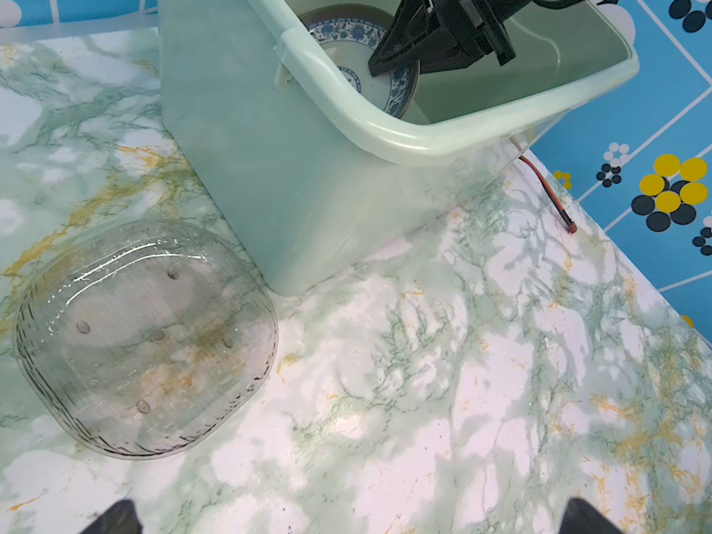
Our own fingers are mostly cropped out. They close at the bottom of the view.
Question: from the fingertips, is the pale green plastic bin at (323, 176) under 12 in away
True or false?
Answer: true

